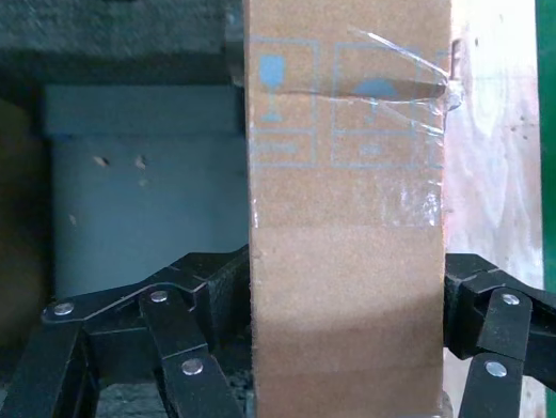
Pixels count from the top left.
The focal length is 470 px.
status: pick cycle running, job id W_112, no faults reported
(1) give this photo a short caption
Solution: black gripper holding a taped cardboard box
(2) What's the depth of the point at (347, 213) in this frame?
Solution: It's 0.119 meters away.
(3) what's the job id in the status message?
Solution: the job id is W_112.
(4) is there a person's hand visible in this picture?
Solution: no, there isn't
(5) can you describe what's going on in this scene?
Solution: a black two-fingered gripper is on either side of a brown cardboard box with clear tape and faded blue symbols on it. to the left is a dark grey container-like area with a few small bits of debris, and to the right is a pale, worn surface with a strip of green at the edge.
